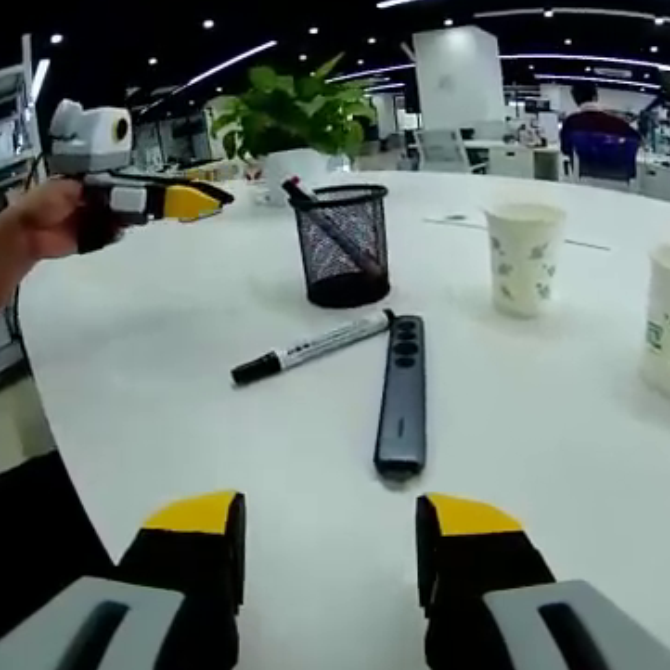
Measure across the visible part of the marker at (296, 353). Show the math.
Real size ≈ 13.3 cm
Edge pixels: (232, 379), (395, 315)
Size in pixels = √((395 − 232)² + (379 − 315)²) = 175 px
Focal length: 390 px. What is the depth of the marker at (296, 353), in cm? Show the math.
Distance from the camera = focal length × real size ÷ size in pixels = 390 × 13.3 ÷ 175 = 29.6 cm
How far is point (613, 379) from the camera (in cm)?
20.4
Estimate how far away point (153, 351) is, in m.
0.325
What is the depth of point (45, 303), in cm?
51.9
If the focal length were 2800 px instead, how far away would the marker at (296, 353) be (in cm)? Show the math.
Distance from the camera = focal length × real size ÷ size in pixels = 2800 × 13.3 ÷ 175 = 212.8 cm
